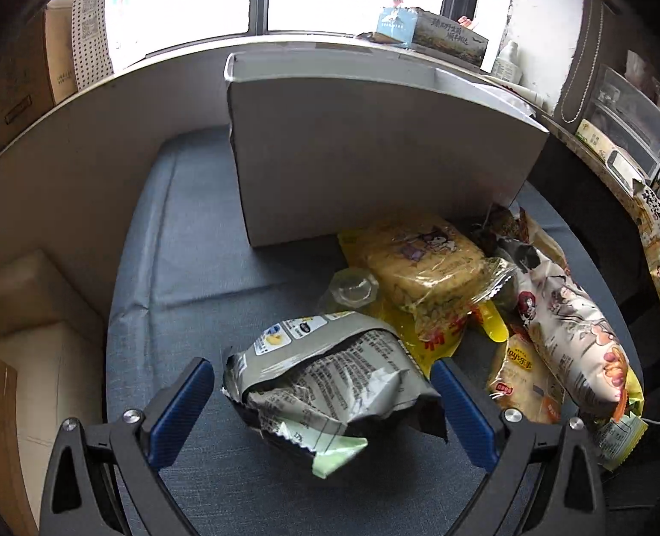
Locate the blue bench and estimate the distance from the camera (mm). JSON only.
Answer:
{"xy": [192, 253], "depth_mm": 179}

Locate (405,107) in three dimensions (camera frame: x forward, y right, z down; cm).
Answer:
(13.2, 4.5, -9.7)

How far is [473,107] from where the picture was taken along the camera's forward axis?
13.8 centimetres

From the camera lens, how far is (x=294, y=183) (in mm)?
157

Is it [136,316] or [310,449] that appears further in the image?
[136,316]

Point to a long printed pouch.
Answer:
[563,321]

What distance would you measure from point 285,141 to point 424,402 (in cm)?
14.1

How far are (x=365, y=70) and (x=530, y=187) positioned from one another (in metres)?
0.323

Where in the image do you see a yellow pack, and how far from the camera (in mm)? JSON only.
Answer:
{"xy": [422, 261], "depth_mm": 141}

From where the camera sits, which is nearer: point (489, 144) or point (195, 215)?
point (489, 144)

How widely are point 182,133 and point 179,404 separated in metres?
0.397

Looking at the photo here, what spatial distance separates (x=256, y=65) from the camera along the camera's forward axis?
229mm

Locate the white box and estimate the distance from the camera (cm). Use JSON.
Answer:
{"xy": [371, 159], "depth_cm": 15.9}

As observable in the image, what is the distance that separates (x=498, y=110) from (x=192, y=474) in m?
0.308

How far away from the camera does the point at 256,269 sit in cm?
17.6

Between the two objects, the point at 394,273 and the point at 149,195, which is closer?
the point at 394,273

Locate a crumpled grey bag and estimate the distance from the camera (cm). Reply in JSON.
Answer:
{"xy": [329, 372], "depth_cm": 8.9}

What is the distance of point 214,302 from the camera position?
0.513 feet

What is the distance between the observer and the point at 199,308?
15.2 centimetres

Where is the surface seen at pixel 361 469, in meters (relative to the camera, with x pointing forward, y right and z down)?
(0.106, 0.017, 0.103)

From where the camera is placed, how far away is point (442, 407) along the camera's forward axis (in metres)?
0.087

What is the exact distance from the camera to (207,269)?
0.172 metres

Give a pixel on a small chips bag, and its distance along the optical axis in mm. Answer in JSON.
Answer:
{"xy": [520, 381], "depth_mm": 122}
